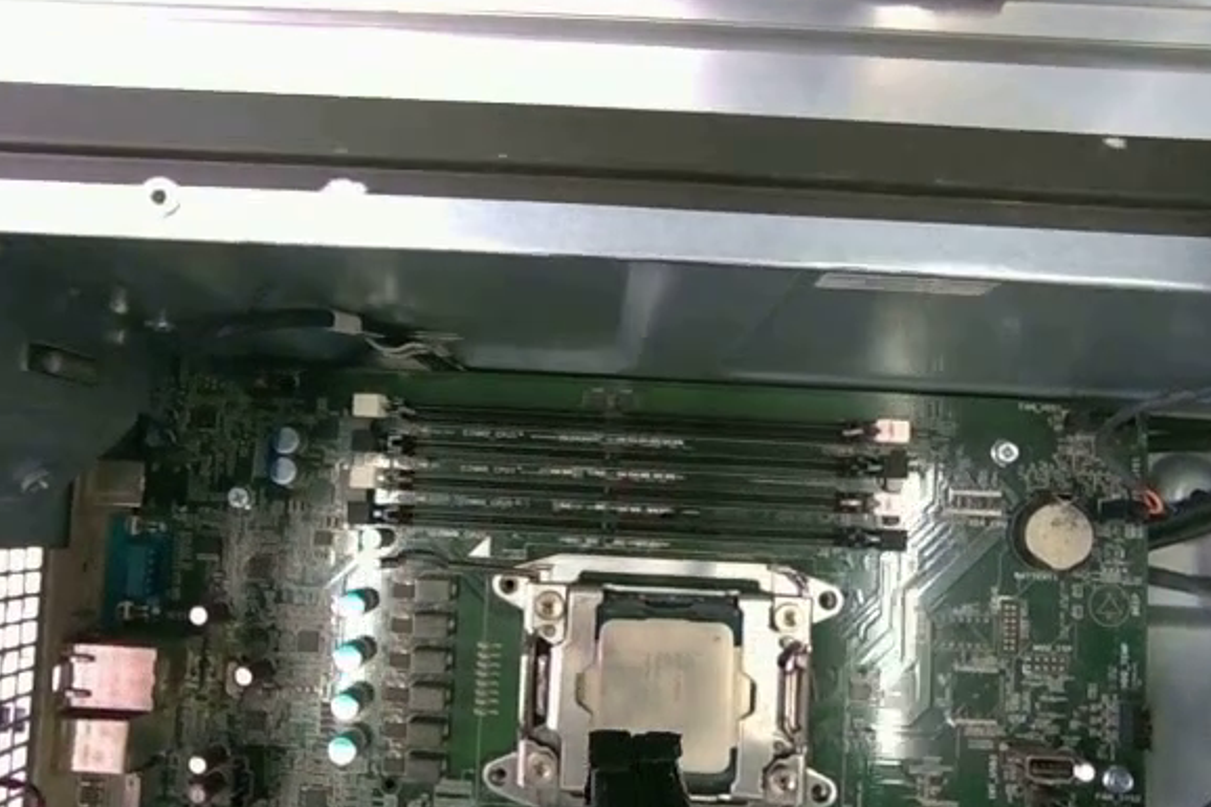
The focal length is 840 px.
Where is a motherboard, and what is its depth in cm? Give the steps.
Location: (388, 585)
Edges: (144, 652), (1146, 667)
Span in the image = √((1146 - 144)² + (667 - 652)²) = 1002 px
Actual span ≈ 28.4 cm
Depth = focal length · actual span / span in the image = 840 · 28.4 / 1002 = 23.8 cm
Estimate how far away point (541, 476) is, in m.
0.247
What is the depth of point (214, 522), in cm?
24.8
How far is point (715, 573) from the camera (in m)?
0.244
